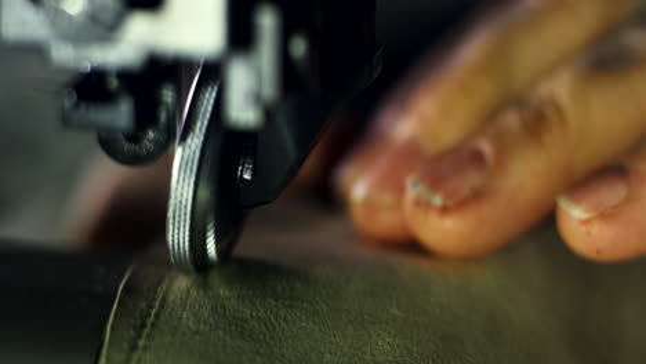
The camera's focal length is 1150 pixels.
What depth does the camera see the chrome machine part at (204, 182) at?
0.163 m
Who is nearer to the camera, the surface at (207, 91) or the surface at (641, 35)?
the surface at (207, 91)
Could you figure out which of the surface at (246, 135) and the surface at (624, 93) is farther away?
the surface at (624, 93)
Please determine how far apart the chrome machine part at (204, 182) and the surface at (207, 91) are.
0.013 m
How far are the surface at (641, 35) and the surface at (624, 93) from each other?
0.017 m
